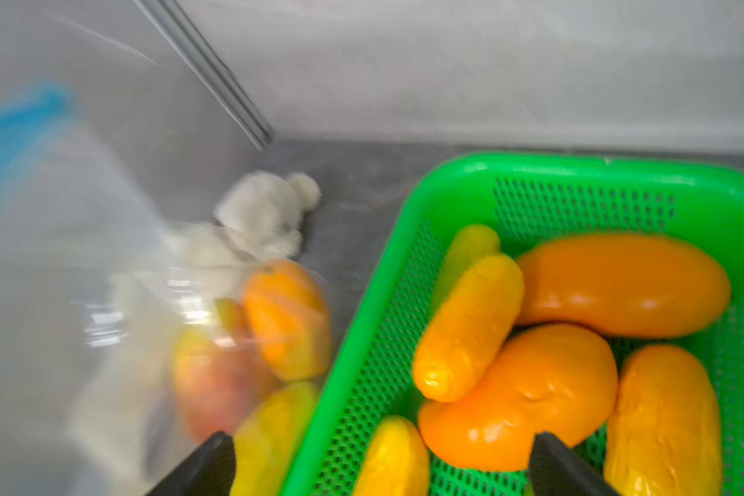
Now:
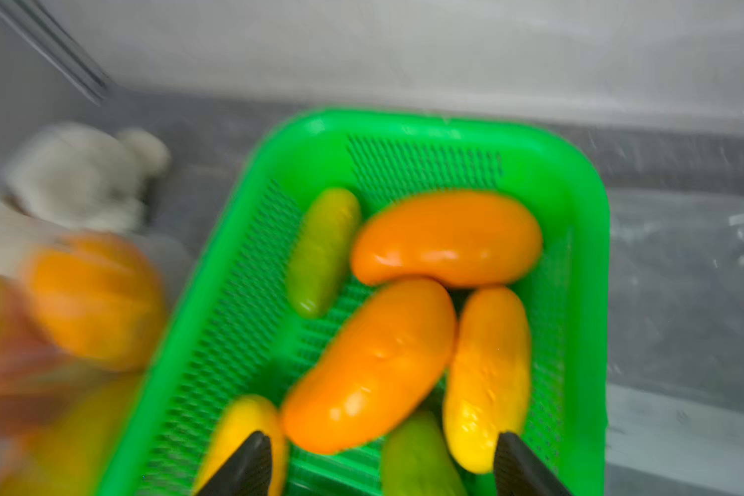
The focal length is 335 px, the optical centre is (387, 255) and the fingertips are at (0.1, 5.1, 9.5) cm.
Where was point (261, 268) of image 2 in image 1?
[410, 299]
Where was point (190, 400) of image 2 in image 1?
[353, 412]
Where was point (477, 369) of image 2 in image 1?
[650, 437]
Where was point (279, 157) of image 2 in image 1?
[430, 197]
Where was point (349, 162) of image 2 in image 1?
[492, 201]
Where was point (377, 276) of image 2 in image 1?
[523, 317]
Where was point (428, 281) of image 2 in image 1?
[584, 329]
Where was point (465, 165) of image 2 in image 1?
[626, 206]
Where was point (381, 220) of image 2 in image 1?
[528, 259]
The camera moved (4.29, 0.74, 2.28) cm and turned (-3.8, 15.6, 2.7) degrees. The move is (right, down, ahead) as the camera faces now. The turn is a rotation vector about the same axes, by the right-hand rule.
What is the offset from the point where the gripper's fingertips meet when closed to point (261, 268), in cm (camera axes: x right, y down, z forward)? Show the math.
In image 1: (410, 299)
Lens distortion: small
With the camera's turn undone = (410, 299) rotated by (3.8, -15.6, -2.7) degrees = (320, 278)
Disparity in x = 320 − 261 = 59 px
Pixels from centre = 320 − 387 = -67 px
Depth = (focal length × move right − pixels from centre × move ahead) / disparity = (335 × 4.29 − (-67) × 2.28) / 59 = (1437.15 − (-152.76)) / 59 = 1589.91 / 59 = 26.9 cm
Right of the camera = (x − centre x) × depth / focal length = (261 − 387) × 26.9 / 335 = -10.1 cm
Down from the camera = (y − centre y) × depth / focal length = (268 − 255) × 26.9 / 335 = 1.0 cm
Offset = (right, down, depth) − fingertips = (-10.1, 1.0, 26.9) − (0.1, 5.1, 9.5) = (-10.2, -4.1, 17.4) cm
Between the fingers? no
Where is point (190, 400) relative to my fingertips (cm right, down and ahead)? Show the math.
In image 1: (353, 412)
Lens distortion: small
With the camera's turn undone = (353, 412) rotated by (3.8, -15.6, -2.7) degrees = (266, 398)
Disparity in x = 266 − 190 = 76 px
Pixels from centre = 266 − 387 = -121 px
Depth = (focal length × move right − pixels from centre × move ahead) / disparity = (335 × 4.29 − (-121) × 2.28) / 76 = (1437.15 − (-275.88)) / 76 = 1713.03 / 76 = 22.5 cm
Right of the camera ≈ -13.2 cm
Down from the camera ≈ 9.1 cm
Offset = (right, down, depth) − fingertips = (-13.2, 9.1, 22.5) − (0.1, 5.1, 9.5) = (-13.3, 4.0, 13.0) cm
Between the fingers? no
